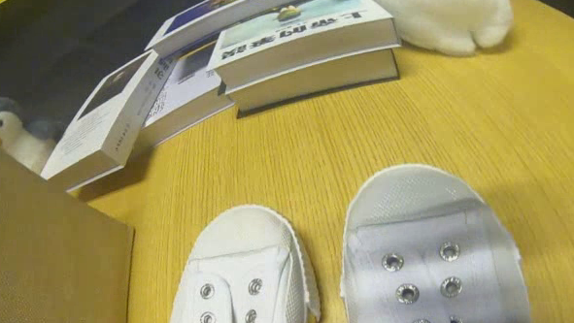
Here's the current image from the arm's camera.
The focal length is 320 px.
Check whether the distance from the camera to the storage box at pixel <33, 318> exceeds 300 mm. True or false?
false
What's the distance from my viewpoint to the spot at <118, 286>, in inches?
About 9.0 in from the camera.
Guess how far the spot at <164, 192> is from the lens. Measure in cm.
The spot at <164, 192> sits about 30.6 cm away.
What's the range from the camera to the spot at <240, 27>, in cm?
Depth: 33.7 cm.
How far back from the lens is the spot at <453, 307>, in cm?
Close to 10.1 cm.
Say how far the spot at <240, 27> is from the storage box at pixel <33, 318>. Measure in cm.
Roughly 36.8 cm in a straight line.
